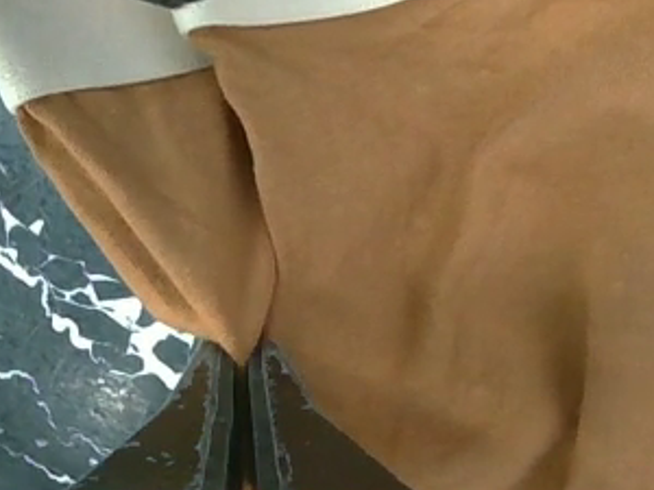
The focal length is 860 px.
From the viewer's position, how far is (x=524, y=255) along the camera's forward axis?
0.526ft

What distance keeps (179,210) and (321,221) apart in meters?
0.026

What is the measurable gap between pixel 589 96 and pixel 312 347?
6.7 cm

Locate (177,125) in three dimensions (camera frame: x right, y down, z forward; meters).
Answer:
(-0.027, -0.021, 0.151)

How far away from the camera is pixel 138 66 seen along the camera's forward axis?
0.153 m

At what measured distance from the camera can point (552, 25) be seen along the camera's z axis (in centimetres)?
15.9

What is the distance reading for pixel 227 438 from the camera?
10.1 cm

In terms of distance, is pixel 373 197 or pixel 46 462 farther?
pixel 46 462

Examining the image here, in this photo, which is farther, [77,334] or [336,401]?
[77,334]

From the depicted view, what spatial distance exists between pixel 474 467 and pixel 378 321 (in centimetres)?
3.3

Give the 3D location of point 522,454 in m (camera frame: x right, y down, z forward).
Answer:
(0.036, 0.039, 0.161)

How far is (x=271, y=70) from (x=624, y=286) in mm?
75

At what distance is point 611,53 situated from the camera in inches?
6.14

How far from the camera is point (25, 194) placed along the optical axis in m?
0.223

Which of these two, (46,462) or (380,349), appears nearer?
(380,349)

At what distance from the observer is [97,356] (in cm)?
22.4

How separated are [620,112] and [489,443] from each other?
0.064m

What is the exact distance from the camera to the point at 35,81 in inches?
5.70

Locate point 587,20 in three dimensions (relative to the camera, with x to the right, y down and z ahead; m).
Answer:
(0.046, -0.040, 0.158)

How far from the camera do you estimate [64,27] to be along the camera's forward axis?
150mm

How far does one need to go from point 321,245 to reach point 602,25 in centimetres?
6.4
